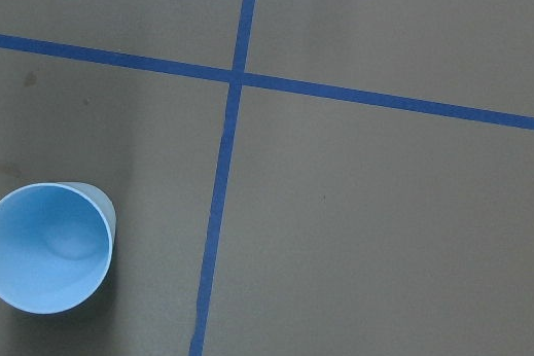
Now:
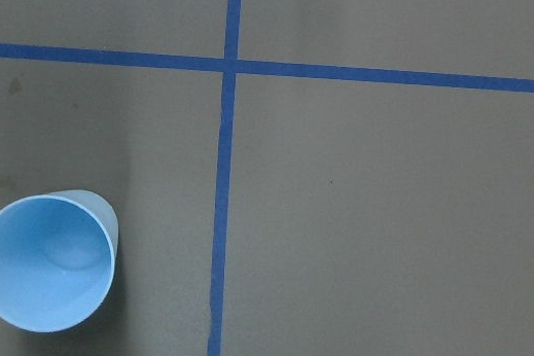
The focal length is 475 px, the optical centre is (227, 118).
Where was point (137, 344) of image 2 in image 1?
[123, 337]
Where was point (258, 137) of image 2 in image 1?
[257, 148]
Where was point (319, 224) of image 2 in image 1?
[308, 237]
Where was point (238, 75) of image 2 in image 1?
[243, 87]
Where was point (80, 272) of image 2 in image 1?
[75, 262]
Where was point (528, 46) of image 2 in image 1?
[522, 85]
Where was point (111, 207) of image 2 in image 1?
[111, 202]
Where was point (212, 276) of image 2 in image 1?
[201, 278]
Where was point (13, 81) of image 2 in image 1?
[29, 74]
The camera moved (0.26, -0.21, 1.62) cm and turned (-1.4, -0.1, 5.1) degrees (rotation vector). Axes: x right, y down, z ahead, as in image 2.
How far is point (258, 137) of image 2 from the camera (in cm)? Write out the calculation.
In image 1: (257, 148)
Lens distortion: small
Corrected for the turn = (257, 148) rotated by (1.4, 0.1, -5.1) degrees = (260, 134)
Parallax in y = 134 - 137 = -3 px, too small to triangulate
Depth by eye: about 36.2 cm
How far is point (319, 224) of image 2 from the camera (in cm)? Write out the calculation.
In image 1: (308, 237)
Lens distortion: small
Corrected for the turn = (308, 237) rotated by (1.4, 0.1, -5.1) degrees = (318, 217)
Parallax in y = 217 - 224 = -7 px, too small to triangulate
Depth by eye: about 36.7 cm
